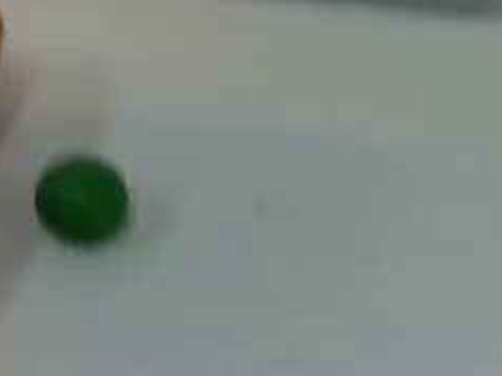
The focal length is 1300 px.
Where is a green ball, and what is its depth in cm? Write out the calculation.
Pixel: (77, 195)
Opposite edges: (35, 200), (127, 200)
Apparent size = 127 − 35 = 92 px
Actual size ≈ 4.2 cm
Depth = focal length × actual size / apparent size = 1300 × 4.2 / 92 = 59.3 cm
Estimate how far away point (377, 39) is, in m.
0.782
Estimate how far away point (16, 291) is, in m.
0.607
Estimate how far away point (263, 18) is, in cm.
79.4
